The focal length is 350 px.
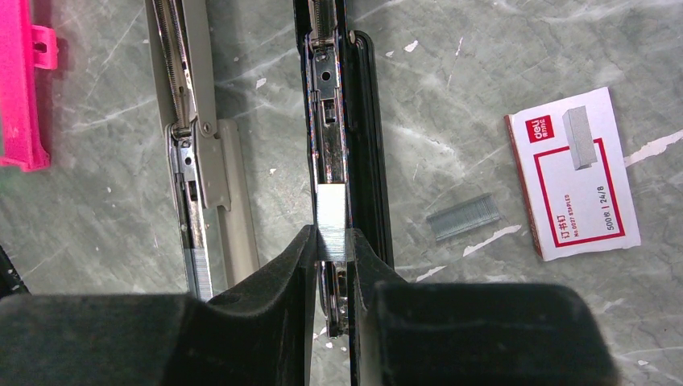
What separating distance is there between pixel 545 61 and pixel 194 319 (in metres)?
0.17

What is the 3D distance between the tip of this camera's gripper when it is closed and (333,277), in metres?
0.02

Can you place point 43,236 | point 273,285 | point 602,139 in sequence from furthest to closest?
1. point 43,236
2. point 602,139
3. point 273,285

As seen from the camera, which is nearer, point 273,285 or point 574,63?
point 273,285

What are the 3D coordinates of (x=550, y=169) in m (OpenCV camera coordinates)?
(0.088, -0.010, 0.151)

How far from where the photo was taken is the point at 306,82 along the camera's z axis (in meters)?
0.16

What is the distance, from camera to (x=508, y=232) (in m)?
0.17

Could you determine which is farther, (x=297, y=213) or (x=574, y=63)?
(x=297, y=213)

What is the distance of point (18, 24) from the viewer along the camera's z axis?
208 mm

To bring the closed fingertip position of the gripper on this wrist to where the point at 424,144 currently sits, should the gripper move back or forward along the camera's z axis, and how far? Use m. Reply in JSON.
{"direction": "forward", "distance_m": 0.025}

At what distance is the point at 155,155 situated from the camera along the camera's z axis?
0.22 meters

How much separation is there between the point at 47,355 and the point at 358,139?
14.4cm

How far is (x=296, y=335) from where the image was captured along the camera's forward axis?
8.2 centimetres

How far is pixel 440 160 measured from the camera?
6.81 inches

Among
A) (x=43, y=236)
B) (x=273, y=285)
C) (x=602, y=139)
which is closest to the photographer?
(x=273, y=285)

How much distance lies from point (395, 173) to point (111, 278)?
21.0 cm

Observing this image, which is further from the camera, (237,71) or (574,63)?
(237,71)

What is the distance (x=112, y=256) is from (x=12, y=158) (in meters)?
0.09

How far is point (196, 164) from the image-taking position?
0.579ft

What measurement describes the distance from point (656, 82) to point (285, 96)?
0.558 ft

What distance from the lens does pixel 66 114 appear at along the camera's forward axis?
23.1 centimetres

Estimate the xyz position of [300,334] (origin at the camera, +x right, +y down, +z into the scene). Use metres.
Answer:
(-0.012, 0.035, 0.086)

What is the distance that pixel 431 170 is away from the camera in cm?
17.5

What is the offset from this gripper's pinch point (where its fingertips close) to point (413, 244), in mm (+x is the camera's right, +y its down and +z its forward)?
(40, 9, 33)

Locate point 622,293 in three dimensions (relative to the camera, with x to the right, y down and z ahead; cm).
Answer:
(12.7, 4.8, 16.0)

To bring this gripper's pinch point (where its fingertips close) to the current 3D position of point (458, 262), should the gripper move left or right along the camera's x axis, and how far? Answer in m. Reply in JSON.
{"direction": "right", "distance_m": 0.062}

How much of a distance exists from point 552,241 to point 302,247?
0.11 metres
